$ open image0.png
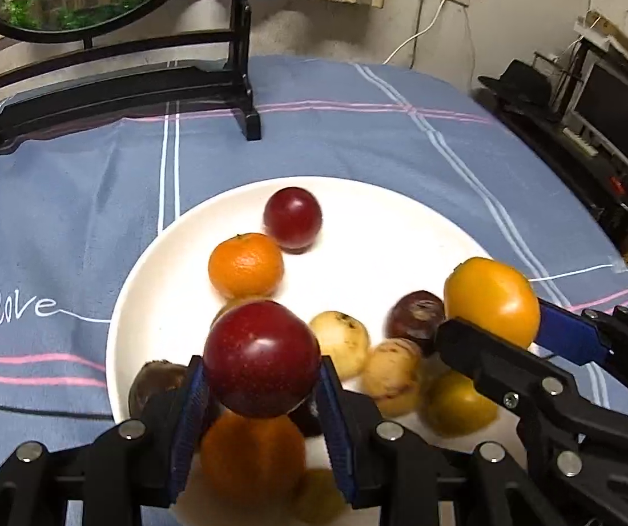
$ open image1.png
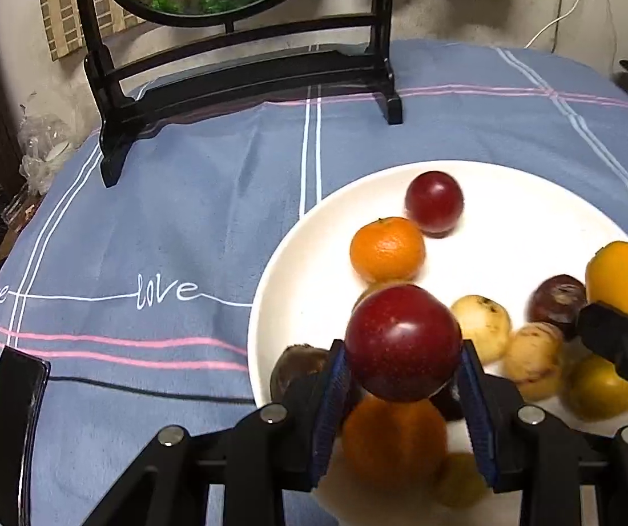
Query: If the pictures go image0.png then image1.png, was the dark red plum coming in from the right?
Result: No.
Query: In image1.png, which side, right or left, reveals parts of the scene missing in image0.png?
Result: Left.
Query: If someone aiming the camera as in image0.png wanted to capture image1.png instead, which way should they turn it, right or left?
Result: Left.
